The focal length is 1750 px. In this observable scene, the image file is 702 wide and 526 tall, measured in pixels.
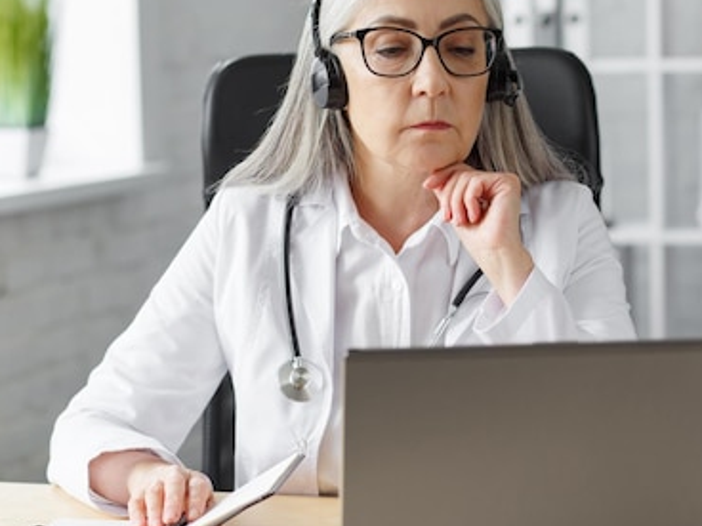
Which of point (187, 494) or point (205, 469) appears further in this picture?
point (205, 469)

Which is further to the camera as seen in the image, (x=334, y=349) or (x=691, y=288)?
(x=691, y=288)

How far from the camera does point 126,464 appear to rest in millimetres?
1787

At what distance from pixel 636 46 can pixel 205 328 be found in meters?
2.33

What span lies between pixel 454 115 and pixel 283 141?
0.26 meters

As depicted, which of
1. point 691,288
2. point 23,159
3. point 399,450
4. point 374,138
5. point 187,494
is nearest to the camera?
point 399,450

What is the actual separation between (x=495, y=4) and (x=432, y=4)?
11cm

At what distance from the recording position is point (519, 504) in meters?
1.29

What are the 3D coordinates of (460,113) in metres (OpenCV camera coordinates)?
(0.12, -0.17, 1.97)

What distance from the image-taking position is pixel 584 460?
1.27 metres

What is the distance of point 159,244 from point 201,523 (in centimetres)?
232

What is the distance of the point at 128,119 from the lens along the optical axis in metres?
3.67

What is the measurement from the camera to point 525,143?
2.11m

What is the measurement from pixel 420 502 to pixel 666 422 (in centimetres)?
19

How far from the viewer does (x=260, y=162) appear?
6.99ft

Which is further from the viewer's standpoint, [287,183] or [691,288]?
[691,288]

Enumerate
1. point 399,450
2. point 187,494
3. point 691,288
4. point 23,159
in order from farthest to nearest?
point 691,288, point 23,159, point 187,494, point 399,450

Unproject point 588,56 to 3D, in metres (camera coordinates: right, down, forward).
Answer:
(0.52, -0.45, 3.80)

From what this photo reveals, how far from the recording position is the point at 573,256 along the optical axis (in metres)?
2.06

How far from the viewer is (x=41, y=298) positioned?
11.2ft

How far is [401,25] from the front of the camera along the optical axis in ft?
6.48

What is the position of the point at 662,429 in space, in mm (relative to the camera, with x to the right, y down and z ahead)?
(227, 122, 1271)

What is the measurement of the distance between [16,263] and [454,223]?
1530 millimetres
